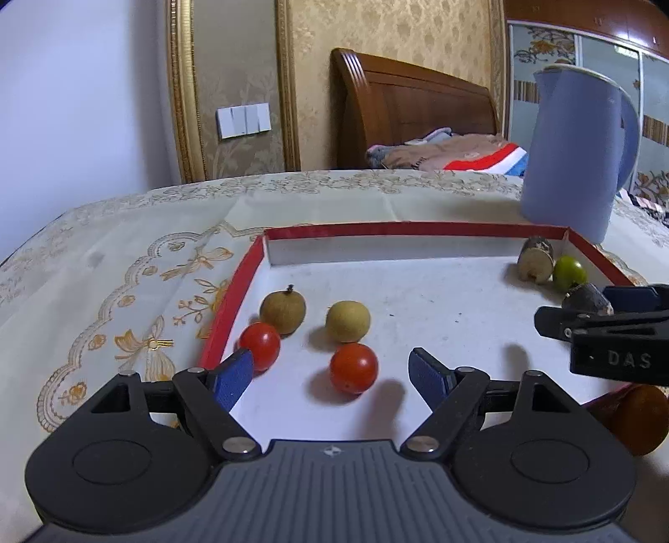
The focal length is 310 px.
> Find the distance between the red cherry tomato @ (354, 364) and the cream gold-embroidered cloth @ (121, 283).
24.6 cm
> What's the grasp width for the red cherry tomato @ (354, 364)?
2.5 cm
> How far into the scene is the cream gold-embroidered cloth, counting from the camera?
25.9 cm
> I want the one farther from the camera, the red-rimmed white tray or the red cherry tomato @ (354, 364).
the red-rimmed white tray
